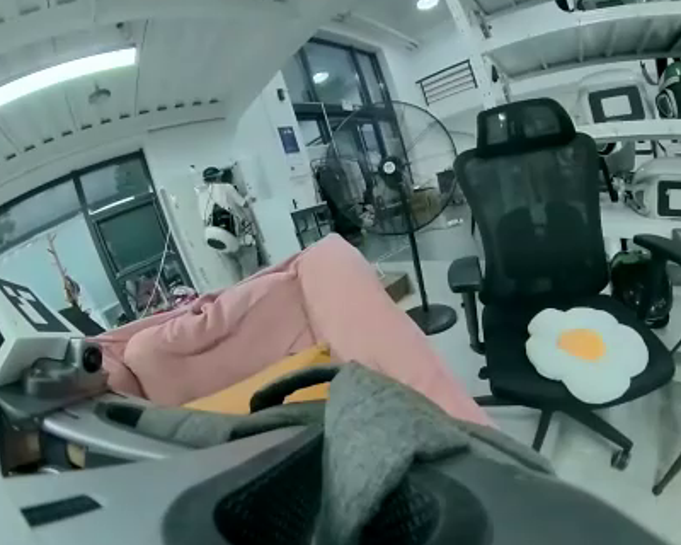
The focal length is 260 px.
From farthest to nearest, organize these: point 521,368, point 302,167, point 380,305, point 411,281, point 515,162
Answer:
point 302,167 → point 411,281 → point 515,162 → point 521,368 → point 380,305

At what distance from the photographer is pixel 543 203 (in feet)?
2.488

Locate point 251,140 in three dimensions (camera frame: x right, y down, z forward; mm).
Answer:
(-1357, -2057, 3687)

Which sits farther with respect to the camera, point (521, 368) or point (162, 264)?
point (162, 264)

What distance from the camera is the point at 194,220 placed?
273.6 cm

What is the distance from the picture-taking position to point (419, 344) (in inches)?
15.35

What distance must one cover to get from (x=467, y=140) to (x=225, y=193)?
7.356 metres

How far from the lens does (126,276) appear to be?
2834mm

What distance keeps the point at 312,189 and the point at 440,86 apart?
5452mm

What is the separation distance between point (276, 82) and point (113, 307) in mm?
4312

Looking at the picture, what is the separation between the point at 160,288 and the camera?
3050mm

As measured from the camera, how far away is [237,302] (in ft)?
1.561

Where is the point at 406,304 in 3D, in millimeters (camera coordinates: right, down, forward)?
(570, 268, 2187)

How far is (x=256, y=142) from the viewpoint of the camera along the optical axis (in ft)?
12.261

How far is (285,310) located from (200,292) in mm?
3053

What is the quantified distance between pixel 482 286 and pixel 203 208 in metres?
2.793

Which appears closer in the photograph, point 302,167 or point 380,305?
point 380,305

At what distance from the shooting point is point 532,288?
818mm

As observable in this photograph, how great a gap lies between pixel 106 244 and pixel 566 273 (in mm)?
4330

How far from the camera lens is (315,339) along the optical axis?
0.488 meters

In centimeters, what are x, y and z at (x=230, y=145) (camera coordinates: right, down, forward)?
(-158.9, -189.0, 346.9)

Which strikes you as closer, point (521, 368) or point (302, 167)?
point (521, 368)

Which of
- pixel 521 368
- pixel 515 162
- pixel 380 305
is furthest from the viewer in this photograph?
pixel 515 162
